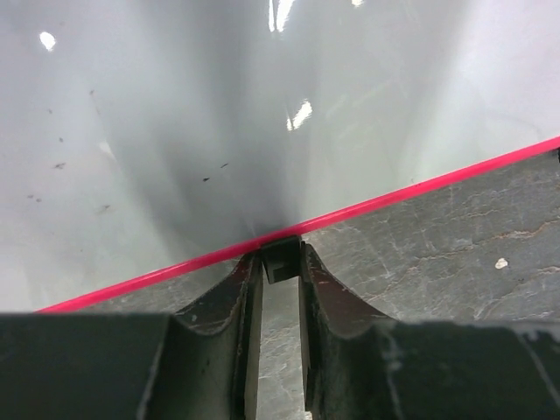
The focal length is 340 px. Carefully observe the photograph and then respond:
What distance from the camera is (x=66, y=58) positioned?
11.9 cm

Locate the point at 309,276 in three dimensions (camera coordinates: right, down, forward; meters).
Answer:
(0.007, 0.020, 0.105)

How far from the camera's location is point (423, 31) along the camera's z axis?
0.134 metres

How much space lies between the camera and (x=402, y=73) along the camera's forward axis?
0.138 meters

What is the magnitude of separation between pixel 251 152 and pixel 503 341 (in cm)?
11.7

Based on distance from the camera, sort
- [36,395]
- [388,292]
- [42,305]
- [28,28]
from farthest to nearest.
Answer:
[388,292] → [42,305] → [28,28] → [36,395]

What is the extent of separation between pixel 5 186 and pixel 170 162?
0.203ft

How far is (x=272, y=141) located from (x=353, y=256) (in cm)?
6.7

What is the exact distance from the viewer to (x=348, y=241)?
16.0cm

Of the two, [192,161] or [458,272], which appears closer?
[192,161]

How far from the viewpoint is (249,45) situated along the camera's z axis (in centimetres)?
12.6

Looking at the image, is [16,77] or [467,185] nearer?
[16,77]

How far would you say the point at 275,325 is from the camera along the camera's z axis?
0.165 meters

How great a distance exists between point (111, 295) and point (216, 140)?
0.081 meters

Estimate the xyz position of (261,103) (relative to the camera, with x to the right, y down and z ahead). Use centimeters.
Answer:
(-0.9, -4.2, 13.4)

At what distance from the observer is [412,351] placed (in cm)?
3.2

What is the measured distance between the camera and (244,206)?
0.477 ft

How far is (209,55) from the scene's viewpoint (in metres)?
0.125

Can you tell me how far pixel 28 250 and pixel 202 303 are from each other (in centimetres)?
9.7

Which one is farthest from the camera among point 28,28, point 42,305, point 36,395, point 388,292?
point 388,292

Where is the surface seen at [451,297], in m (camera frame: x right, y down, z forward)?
(0.088, 0.046, 0.181)

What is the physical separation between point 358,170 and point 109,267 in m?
0.114

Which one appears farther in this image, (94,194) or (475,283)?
(475,283)
